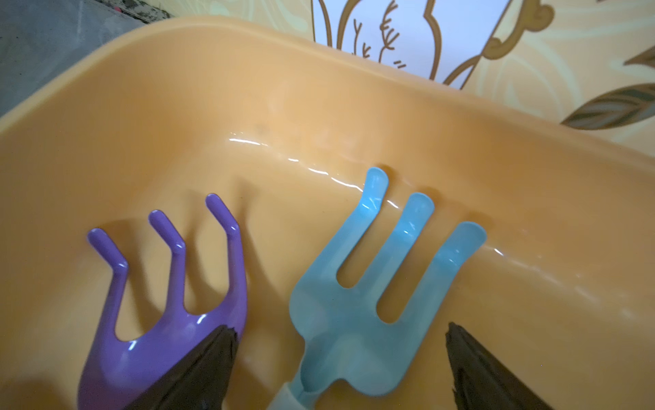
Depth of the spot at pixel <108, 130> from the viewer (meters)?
0.111 meters.

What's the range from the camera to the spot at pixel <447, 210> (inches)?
Approximately 5.5 inches.

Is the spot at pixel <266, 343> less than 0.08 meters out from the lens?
no

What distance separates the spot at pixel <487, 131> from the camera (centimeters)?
I'd estimate 10.4 centimeters.

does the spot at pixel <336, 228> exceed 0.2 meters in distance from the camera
no

